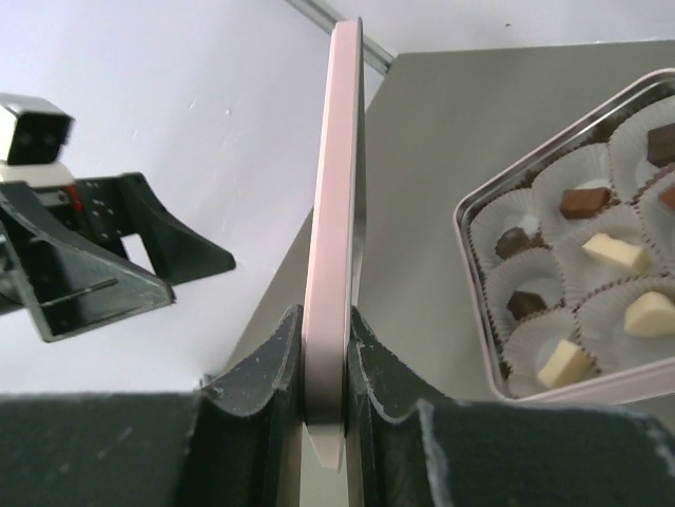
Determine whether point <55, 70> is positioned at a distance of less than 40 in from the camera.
yes

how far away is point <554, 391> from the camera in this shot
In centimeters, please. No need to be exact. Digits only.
27

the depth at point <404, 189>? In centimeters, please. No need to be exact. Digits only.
54

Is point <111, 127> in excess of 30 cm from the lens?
yes

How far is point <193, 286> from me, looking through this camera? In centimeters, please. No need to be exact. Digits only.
81

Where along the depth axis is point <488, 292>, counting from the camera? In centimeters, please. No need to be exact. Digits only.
33

